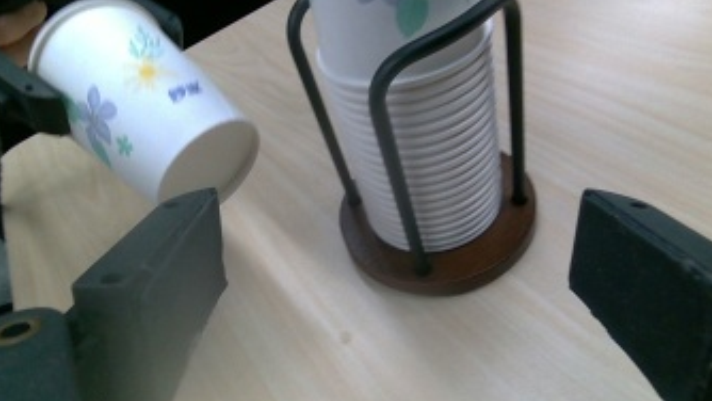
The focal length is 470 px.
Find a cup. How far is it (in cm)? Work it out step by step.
Position in the image: (156, 122)
Edges: (54, 14), (224, 198)
Size in the image = √((224 − 54)² + (198 − 14)²) = 251 px
Actual size ≈ 10.1 cm
Distance from the camera = focal length × actual size ÷ size in the image = 470 × 10.1 ÷ 251 = 18.9 cm
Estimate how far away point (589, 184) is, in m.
0.25
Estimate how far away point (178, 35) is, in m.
0.23
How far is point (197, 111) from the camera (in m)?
0.18
